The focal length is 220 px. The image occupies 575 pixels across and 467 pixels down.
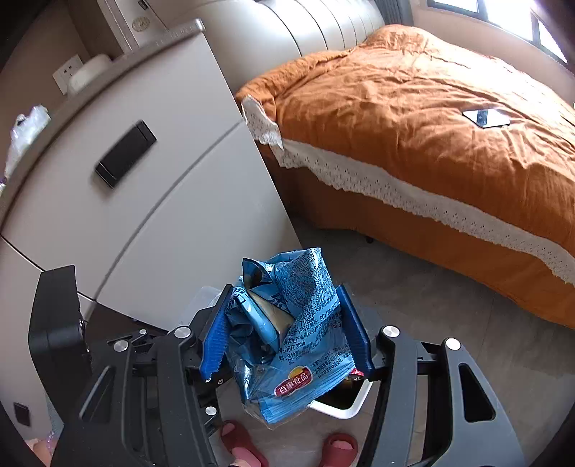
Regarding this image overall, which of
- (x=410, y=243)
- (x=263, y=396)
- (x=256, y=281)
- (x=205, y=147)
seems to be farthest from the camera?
(x=410, y=243)

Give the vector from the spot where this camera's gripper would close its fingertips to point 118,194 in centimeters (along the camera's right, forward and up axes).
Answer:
(-18.4, 5.6, 8.2)

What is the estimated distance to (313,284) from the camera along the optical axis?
102mm

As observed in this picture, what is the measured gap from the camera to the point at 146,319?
260 mm

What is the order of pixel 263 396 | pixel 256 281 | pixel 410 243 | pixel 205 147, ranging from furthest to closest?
1. pixel 410 243
2. pixel 205 147
3. pixel 256 281
4. pixel 263 396

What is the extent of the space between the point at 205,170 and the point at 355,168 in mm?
311

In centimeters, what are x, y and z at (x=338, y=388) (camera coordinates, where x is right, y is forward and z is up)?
(10.0, 34.4, -29.4)

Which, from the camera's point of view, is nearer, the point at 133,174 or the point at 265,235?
the point at 133,174

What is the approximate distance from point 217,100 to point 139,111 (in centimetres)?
11.1

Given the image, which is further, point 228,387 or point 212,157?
point 228,387

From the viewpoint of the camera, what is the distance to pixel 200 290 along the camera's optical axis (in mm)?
343

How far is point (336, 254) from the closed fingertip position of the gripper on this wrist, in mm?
714

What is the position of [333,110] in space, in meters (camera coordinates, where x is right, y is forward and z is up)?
(0.102, 0.424, 0.278)

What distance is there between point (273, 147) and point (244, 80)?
212mm

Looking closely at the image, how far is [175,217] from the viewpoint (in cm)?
26.2

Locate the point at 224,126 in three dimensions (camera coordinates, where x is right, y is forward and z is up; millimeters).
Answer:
(-87, 272, 152)

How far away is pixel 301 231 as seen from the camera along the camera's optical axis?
915 millimetres

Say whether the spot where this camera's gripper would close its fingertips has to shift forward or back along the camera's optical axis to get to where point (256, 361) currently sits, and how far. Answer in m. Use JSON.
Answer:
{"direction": "back", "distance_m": 0.029}

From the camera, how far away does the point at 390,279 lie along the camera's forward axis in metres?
0.703

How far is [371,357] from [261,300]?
64mm

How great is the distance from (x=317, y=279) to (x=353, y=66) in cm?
77.7

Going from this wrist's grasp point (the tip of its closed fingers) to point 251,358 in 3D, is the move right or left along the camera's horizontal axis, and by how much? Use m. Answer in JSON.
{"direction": "left", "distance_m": 0.019}

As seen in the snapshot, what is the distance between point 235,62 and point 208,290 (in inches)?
21.30

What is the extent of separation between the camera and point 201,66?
19.8 cm

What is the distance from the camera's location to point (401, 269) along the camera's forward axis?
0.708 meters

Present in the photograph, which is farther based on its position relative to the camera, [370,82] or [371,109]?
[370,82]

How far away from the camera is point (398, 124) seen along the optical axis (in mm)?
354
